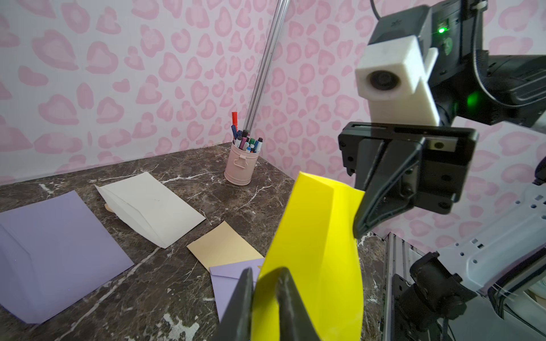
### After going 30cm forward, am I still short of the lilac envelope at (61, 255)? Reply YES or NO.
NO

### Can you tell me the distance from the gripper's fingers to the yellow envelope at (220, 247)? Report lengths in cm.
34.8

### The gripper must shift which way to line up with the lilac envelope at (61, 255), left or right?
left

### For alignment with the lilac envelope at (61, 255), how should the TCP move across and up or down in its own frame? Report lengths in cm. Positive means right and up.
(-32.7, -16.2)

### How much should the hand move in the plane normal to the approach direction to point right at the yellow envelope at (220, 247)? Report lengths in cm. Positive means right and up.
(-9.9, -23.8)

